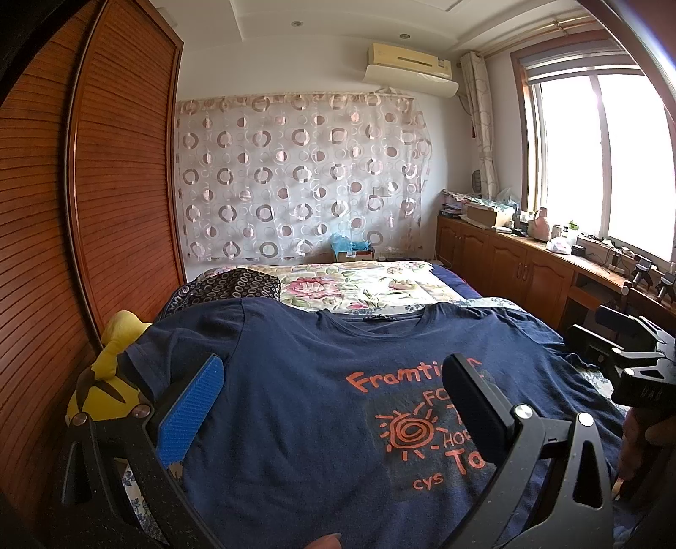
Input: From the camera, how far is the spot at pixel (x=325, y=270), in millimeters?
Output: 1446 millimeters
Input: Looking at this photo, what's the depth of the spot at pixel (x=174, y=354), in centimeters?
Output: 23.2 centimeters
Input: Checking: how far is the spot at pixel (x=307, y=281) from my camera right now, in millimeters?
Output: 1290 millimeters
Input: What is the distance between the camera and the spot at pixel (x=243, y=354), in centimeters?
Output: 26.0 centimeters
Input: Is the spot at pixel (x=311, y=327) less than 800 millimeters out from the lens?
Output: Yes
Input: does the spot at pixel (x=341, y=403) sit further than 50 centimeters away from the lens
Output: No
